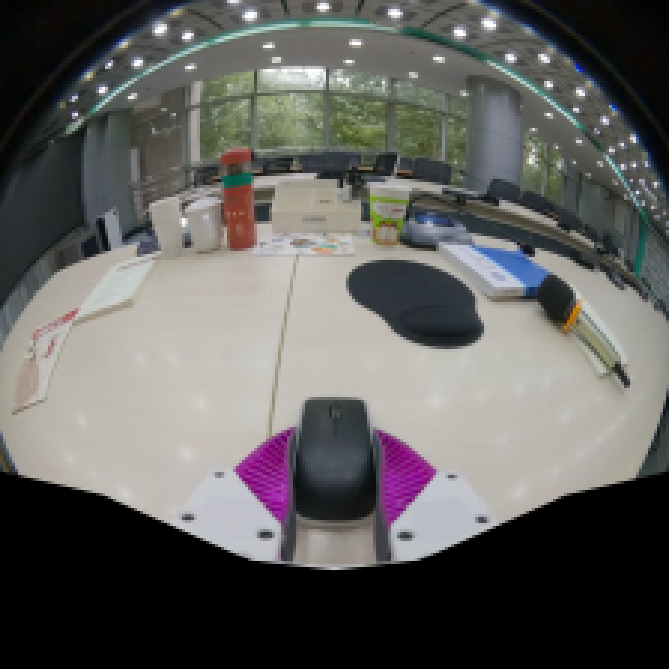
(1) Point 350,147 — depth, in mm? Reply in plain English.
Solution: The range from the camera to point 350,147 is 4314 mm.
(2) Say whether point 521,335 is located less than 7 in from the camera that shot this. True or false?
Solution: False
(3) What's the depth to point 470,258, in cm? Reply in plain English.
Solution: In camera coordinates, point 470,258 has a depth of 46.7 cm.
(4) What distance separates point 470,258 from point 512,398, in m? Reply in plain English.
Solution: Straight-line distance, point 470,258 to point 512,398: 0.338 m.
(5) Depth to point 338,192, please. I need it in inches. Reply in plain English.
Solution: The z-distance from the camera to point 338,192 is 24.4 in.
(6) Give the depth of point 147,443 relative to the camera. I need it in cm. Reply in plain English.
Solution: In this image, the depth of point 147,443 is roughly 17.6 cm.
